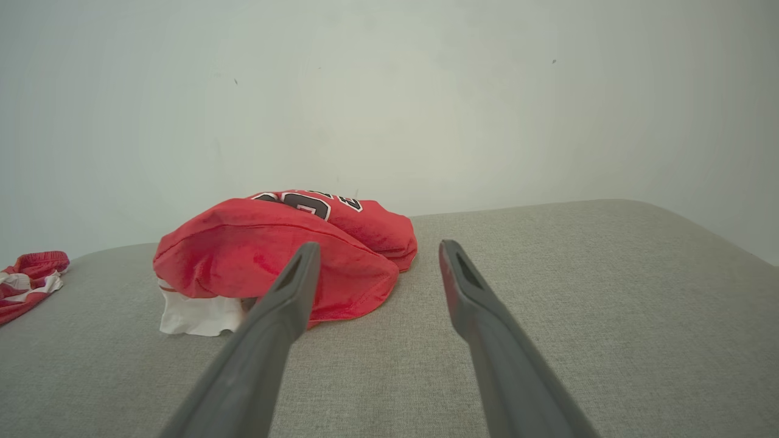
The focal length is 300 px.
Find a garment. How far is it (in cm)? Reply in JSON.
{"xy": [223, 256], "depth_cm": 23.2}
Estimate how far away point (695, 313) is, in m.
0.234
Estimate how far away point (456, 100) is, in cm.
55.0
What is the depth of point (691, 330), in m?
0.221
